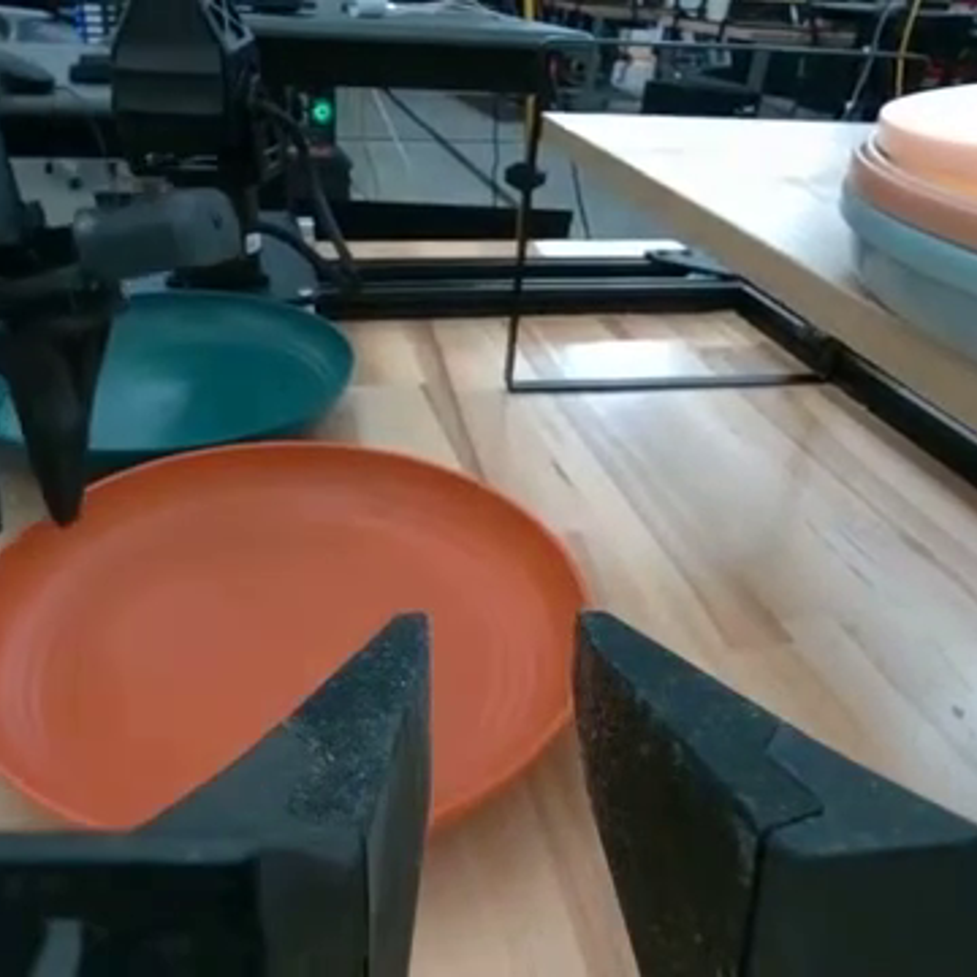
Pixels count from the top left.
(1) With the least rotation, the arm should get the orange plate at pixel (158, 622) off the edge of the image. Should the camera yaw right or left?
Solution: right
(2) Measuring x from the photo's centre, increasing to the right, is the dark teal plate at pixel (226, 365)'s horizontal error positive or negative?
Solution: negative
